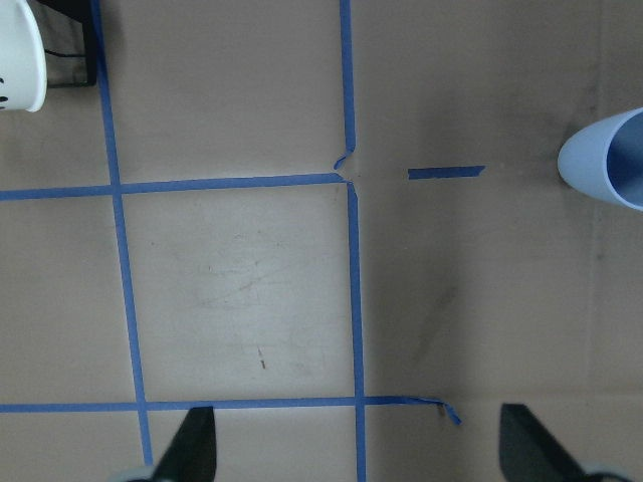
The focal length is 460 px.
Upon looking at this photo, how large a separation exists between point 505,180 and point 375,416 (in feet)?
0.929

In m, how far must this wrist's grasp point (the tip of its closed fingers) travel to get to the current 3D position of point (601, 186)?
0.304

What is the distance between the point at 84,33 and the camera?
440 millimetres

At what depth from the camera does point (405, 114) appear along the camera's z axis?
450mm

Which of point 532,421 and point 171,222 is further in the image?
point 171,222

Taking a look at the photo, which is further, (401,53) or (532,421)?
(401,53)

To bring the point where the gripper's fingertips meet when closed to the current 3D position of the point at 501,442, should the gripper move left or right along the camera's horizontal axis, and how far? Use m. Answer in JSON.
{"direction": "right", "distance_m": 0.043}

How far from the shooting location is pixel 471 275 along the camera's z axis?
474 millimetres

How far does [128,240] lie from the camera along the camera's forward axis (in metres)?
0.484

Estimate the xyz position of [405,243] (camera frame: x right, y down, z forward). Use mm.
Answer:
(81, 3, 471)

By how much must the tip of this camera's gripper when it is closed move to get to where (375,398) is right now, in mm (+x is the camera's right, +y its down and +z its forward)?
(41, 112, 340)

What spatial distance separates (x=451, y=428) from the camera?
50.4cm

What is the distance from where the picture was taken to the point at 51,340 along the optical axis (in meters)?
0.507

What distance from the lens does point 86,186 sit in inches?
18.74

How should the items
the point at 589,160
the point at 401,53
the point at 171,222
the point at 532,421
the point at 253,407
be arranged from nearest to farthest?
the point at 532,421, the point at 589,160, the point at 401,53, the point at 171,222, the point at 253,407

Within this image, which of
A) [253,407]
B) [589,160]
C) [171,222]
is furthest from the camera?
[253,407]

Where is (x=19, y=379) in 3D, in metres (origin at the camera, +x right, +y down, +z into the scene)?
(-0.342, 0.155, 0.517)

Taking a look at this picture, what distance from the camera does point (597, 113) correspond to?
44.2cm

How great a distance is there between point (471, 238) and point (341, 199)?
0.450 ft

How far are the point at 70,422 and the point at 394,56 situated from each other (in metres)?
0.526

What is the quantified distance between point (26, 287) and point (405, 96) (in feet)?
1.455

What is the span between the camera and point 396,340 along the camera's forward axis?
0.490m

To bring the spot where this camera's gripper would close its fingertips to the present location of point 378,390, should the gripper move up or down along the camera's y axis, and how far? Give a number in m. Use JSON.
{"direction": "down", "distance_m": 0.103}

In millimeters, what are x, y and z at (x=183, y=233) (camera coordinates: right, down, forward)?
(-147, -7, 480)

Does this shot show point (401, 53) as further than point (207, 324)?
No

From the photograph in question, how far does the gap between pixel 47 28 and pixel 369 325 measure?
17.02 inches

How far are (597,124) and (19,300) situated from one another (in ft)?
1.953
